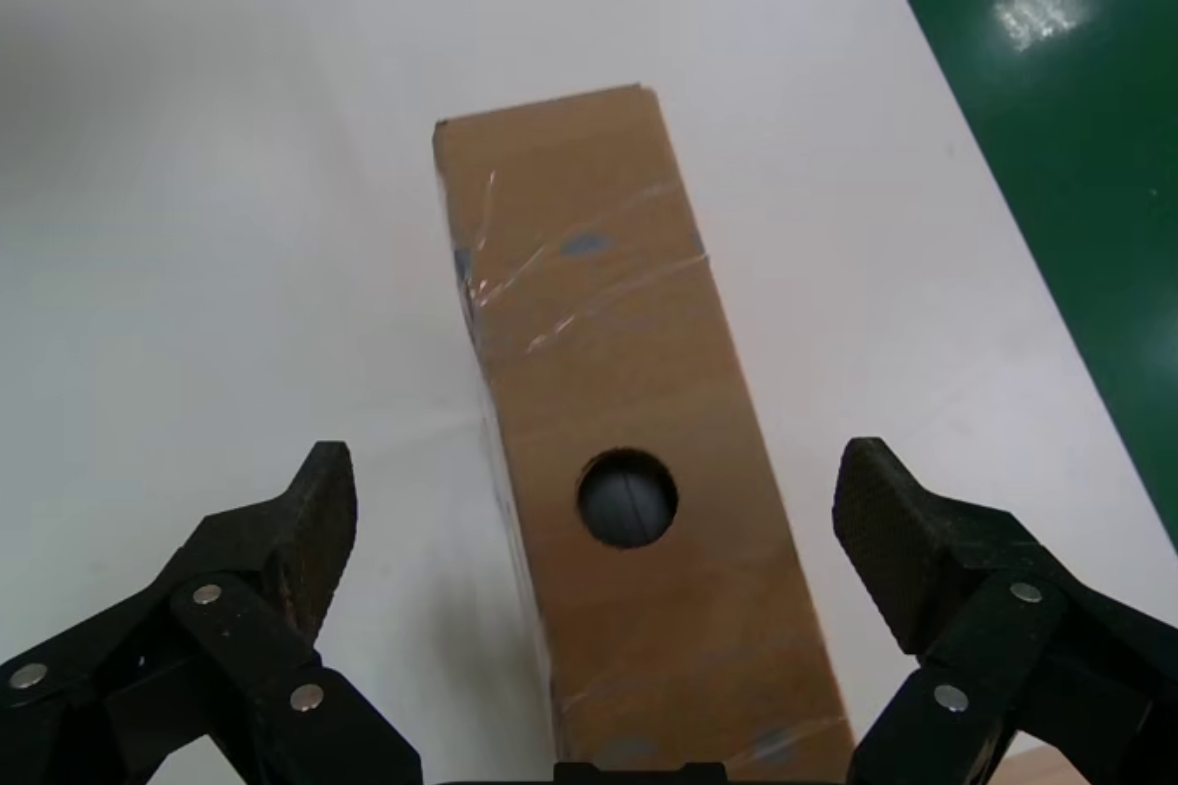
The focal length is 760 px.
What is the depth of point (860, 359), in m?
0.39
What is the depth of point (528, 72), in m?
0.43
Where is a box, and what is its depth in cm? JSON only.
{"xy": [691, 674], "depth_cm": 14.4}
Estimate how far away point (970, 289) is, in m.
0.39
